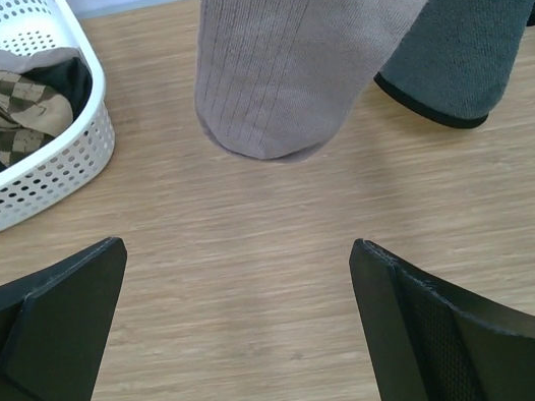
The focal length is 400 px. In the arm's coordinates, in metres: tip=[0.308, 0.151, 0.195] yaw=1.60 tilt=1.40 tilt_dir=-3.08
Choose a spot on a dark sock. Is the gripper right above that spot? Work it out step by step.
Dark sock: pixel (449, 70)
Where the gripper would land: (281, 345)
Error right in the picture ≈ 0.141 m
Error up in the picture ≈ 0.176 m
Picture right, in the arm's axes = (cos(yaw), sin(yaw)) = (cos(1.60), sin(1.60)) = (-0.029, 1.000)
Picture up, in the arm's axes = (-sin(yaw), cos(yaw)) = (-1.000, -0.029)
Move = error right × picture right + error up × picture up = 0.141 × (-0.029, 1.000) + 0.176 × (-1.000, -0.029) = (-0.180, 0.136) m
New position = tip + move = (0.308, 0.151) + (-0.180, 0.136) = (0.128, 0.287) m
Distance to move = √((-0.180)² + 0.136²) = 0.226 m
Lined up (within 0.02 m)? 0.226 ≥ 0.02, so no
